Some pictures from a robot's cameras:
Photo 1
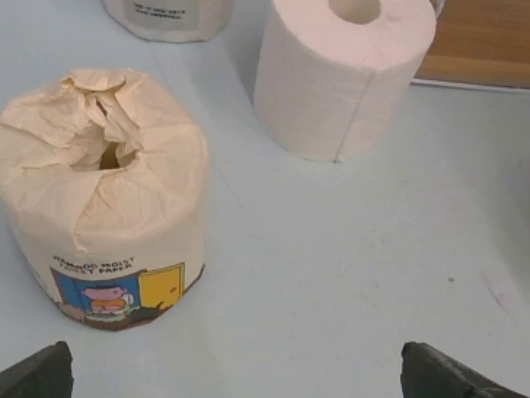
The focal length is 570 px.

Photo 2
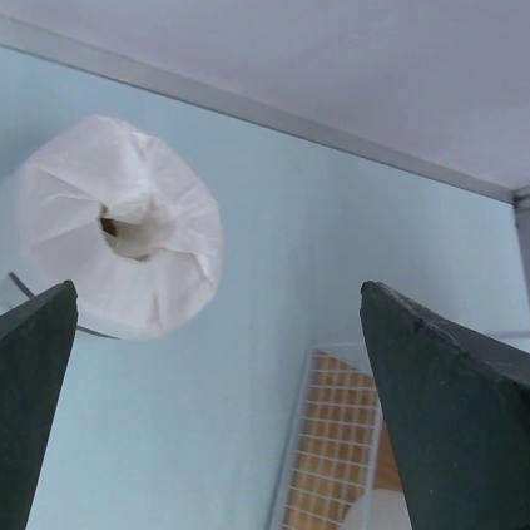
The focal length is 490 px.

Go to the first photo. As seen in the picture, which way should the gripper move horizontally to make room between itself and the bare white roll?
left

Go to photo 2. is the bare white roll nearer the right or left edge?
left

